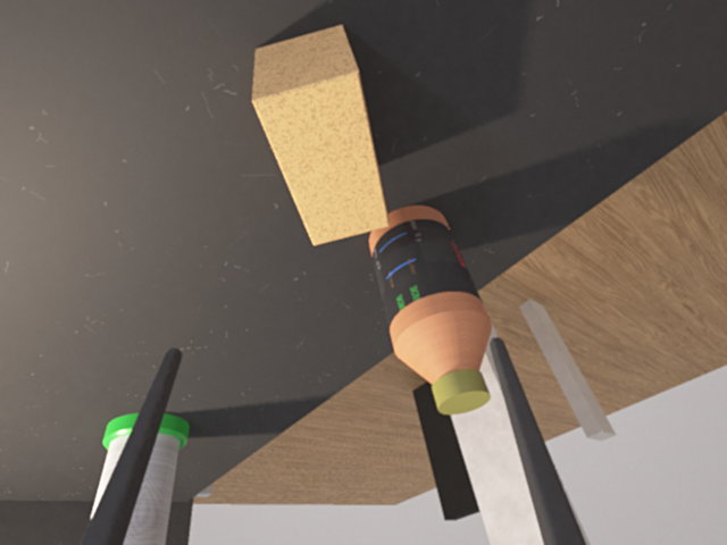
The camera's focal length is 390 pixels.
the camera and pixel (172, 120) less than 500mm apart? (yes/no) Yes.
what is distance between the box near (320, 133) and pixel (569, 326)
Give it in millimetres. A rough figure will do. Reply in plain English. Going straight from the box near (320, 133) to pixel (569, 326) covers 2660mm.
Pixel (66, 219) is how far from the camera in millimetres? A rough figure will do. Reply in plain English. Relative to the camera, pixel (66, 219) sits at a depth of 250mm.
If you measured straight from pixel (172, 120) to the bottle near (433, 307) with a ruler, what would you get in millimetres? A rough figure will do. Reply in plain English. The distance separating pixel (172, 120) and the bottle near (433, 307) is roughly 177mm.
